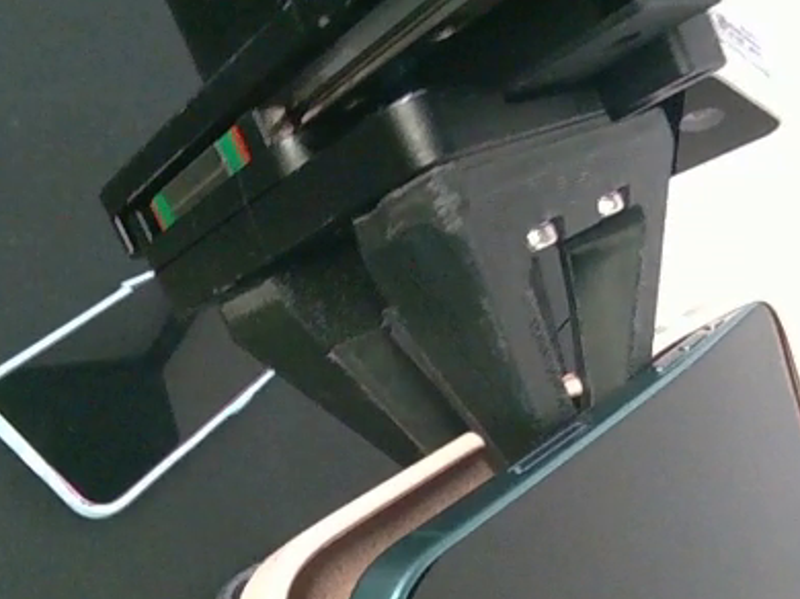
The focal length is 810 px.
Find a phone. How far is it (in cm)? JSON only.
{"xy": [113, 394], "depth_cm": 35.4}
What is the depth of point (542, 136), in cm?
11.4
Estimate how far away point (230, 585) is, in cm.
36.2
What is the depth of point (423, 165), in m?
0.096
